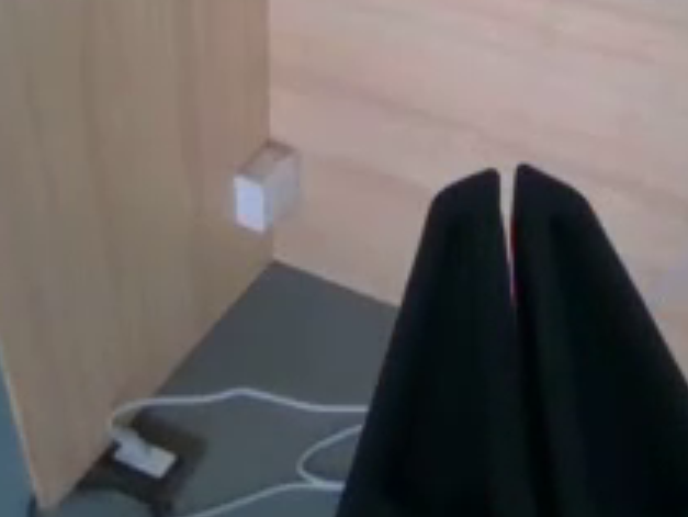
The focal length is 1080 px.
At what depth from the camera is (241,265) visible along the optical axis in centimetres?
140.8

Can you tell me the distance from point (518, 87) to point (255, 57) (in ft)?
0.996

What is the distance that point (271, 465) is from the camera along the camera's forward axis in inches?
49.64

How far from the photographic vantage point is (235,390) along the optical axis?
1332 millimetres

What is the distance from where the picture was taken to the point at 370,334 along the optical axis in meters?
1.393

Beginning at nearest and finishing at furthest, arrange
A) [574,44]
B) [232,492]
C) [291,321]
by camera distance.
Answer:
[574,44] < [232,492] < [291,321]

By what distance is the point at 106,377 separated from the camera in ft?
3.990

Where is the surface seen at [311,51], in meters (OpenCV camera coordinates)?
(-0.033, -0.235, 1.236)

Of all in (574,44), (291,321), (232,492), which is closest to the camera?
(574,44)

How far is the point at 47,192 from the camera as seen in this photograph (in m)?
1.007

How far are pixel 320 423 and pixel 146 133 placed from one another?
411 millimetres

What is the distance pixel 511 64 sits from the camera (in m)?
1.128

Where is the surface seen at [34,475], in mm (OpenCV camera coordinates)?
(-321, 229, 1177)

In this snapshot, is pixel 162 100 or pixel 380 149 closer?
pixel 162 100

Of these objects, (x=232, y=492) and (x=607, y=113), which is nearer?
(x=607, y=113)

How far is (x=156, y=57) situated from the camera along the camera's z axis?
42.07 inches

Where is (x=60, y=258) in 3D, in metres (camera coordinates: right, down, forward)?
(-0.265, 0.000, 1.061)

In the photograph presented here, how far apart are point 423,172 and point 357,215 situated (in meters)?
0.126

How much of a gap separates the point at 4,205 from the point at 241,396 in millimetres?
455

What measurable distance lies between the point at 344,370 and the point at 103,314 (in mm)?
324

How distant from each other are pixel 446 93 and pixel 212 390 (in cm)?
45.8

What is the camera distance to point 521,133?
3.862ft
